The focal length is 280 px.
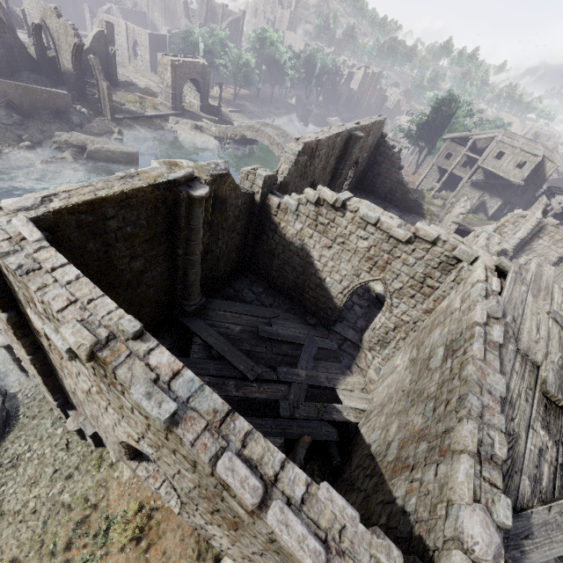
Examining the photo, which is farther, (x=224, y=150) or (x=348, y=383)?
(x=224, y=150)

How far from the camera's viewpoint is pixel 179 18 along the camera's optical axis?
63.6 m

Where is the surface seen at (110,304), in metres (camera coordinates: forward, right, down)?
(4.79, -2.91, 0.40)

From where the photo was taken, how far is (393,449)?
7.02 meters

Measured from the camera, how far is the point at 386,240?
1101 centimetres

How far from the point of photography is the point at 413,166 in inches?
2239

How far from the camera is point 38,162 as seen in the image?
2462 centimetres

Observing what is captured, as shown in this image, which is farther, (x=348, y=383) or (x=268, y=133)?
(x=268, y=133)

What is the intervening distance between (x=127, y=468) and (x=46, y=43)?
5933 centimetres

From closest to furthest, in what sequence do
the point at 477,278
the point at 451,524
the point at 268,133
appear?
the point at 451,524, the point at 477,278, the point at 268,133

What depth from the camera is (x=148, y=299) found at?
10.5 metres

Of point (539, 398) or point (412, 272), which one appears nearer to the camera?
point (539, 398)

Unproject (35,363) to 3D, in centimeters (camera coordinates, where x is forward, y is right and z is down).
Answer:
(748, -654, 219)

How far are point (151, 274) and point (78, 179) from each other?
75.6 ft

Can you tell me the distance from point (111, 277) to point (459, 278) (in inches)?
447

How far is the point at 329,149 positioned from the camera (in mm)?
17188

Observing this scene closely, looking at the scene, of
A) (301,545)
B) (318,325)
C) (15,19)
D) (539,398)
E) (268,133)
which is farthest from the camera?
(15,19)

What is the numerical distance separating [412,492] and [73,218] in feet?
29.5

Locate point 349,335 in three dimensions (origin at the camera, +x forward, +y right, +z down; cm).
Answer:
(1465, 355, 282)

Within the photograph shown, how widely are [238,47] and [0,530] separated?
77.6 meters

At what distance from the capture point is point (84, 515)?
8195 mm

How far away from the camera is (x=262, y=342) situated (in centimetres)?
1267

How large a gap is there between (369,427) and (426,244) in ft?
22.4
